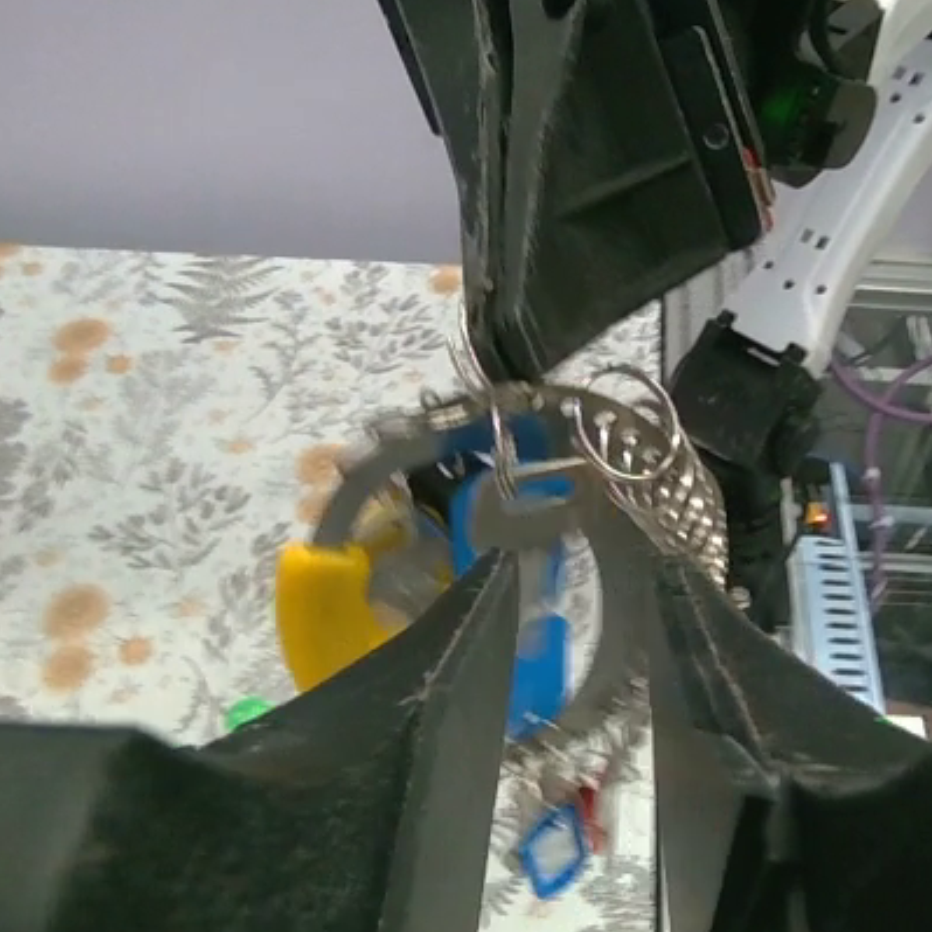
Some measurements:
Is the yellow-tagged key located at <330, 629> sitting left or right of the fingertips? left
